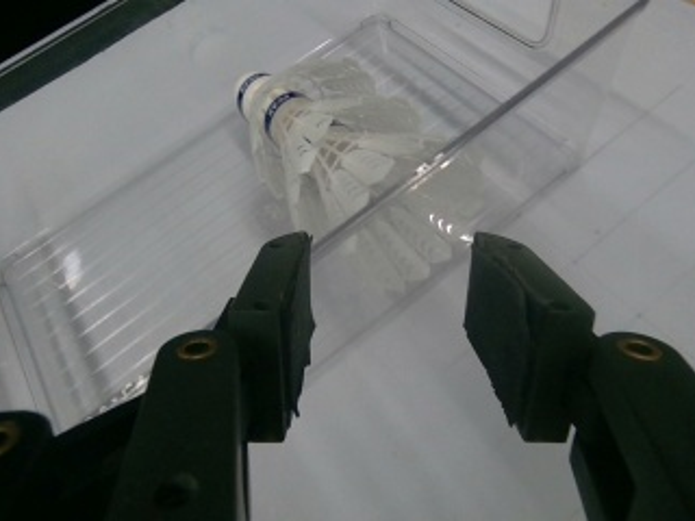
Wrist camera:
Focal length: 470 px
Is pixel (326, 376) at less than 400 mm from the camera? Return JSON.
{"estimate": true}
Please tell me the depth of the shuttlecocks at (329, 120) as seen from the camera. In mm, please. Return JSON.
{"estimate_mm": 173}
How far does the bin at (133, 285) lie from the point of view of this shot? In mm, please. Return JSON.
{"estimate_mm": 221}
How far back from the lens is pixel (363, 472)? In mm, please. Return JSON.
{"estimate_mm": 166}
